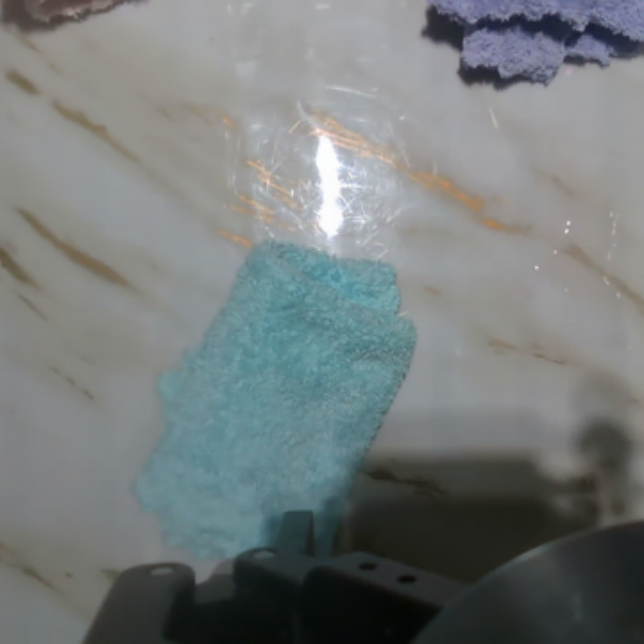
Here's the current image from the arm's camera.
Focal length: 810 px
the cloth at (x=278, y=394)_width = 10 centimeters
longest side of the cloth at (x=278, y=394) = 16 centimeters
